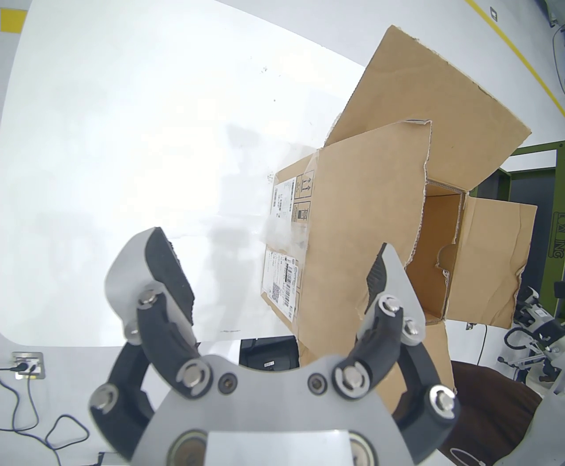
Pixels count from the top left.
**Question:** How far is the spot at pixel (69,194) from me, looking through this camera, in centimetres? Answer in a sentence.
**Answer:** That's 29 cm.

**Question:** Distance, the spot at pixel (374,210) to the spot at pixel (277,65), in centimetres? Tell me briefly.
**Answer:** About 37 cm, straight-line.

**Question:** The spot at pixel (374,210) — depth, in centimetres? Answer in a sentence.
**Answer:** That's 17 cm.

